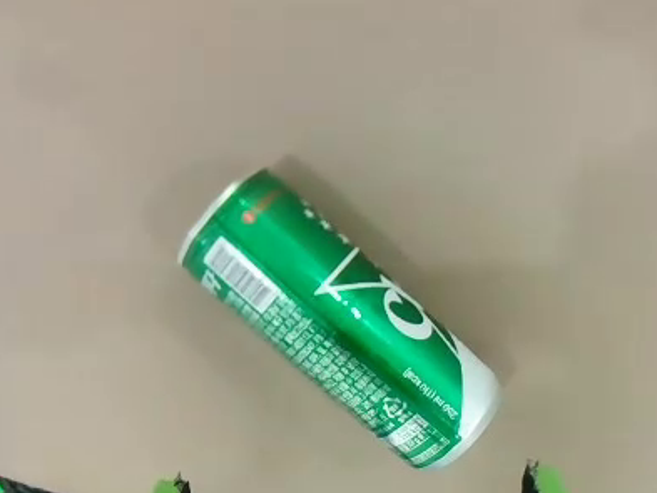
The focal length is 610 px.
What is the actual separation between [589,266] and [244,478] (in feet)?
0.722

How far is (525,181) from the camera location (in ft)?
0.766

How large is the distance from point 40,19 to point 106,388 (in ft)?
0.697

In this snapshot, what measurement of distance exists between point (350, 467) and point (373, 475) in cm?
1.3

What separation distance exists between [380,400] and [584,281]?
9.8 cm

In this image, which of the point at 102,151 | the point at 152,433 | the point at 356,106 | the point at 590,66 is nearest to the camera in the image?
the point at 590,66

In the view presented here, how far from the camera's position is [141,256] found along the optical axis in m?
0.301

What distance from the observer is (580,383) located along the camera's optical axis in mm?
251

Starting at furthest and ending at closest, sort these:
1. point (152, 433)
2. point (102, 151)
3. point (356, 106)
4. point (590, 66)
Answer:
point (152, 433) > point (102, 151) > point (356, 106) > point (590, 66)

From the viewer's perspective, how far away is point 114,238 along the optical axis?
302 mm

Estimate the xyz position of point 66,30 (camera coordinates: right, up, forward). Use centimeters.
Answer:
(-13.2, 11.1, 27.5)

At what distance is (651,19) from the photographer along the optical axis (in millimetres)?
198

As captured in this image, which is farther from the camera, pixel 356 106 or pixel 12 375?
pixel 12 375

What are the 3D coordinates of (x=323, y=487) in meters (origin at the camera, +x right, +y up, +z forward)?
(-0.003, -0.130, 0.312)

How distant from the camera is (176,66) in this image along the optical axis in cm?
26.4

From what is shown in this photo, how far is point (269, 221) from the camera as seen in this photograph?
0.227 m

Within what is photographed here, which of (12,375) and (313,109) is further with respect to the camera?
(12,375)

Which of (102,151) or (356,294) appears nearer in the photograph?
(356,294)

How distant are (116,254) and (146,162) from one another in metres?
0.055

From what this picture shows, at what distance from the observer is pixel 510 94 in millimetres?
225

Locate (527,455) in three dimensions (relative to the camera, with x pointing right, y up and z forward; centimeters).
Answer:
(9.6, -9.9, 26.9)

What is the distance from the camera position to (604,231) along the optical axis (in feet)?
0.750

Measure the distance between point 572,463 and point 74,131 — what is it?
0.298 meters
